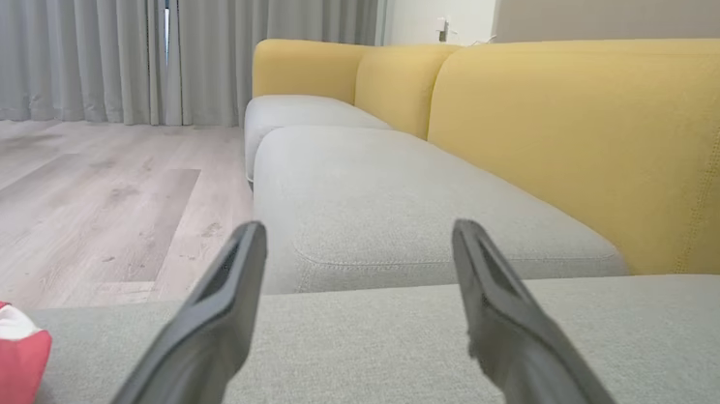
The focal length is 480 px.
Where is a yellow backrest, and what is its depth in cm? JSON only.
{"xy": [676, 136], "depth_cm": 72.8}
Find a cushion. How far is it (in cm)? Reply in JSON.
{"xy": [362, 194], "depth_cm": 83.3}
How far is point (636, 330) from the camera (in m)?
0.423
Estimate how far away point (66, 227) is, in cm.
149.5
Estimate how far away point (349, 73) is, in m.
2.736
